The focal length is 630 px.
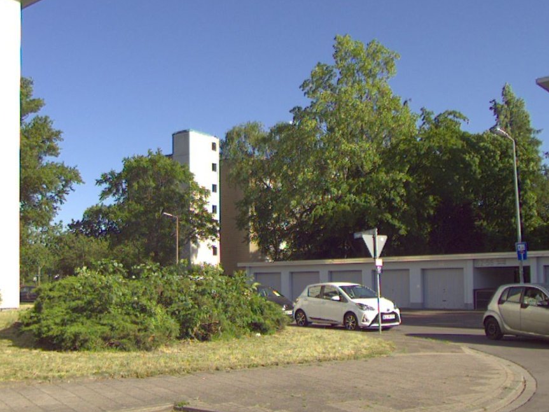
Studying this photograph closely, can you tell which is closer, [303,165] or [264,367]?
[264,367]

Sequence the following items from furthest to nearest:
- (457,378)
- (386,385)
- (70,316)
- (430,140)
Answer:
1. (430,140)
2. (70,316)
3. (457,378)
4. (386,385)

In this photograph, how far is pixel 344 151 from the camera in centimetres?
5022

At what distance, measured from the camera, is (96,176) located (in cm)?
6475

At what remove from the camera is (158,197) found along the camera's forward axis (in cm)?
6180

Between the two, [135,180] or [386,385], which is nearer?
[386,385]

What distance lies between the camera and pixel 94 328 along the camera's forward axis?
11.2 metres

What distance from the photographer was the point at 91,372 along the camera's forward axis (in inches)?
329

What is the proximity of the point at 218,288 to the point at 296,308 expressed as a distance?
8146 millimetres

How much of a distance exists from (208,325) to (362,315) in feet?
25.8

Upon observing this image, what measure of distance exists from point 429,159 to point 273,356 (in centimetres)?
3414

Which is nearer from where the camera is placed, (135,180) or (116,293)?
(116,293)

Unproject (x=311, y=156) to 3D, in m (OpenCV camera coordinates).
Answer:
(2.45, -3.28, 46.00)

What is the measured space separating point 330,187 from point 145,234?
26.4m

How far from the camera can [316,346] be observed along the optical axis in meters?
11.9

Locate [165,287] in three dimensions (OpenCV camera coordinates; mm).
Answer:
(-2431, 1728, 13646)

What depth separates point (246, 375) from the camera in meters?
8.69

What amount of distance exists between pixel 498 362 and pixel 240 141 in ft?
149

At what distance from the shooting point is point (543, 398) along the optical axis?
846 cm

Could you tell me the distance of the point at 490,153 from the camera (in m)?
77.8

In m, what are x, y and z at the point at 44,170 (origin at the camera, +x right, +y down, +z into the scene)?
(-23.64, -3.53, 62.10)

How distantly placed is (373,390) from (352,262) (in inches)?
1213

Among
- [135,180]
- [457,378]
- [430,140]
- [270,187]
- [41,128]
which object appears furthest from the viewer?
[41,128]
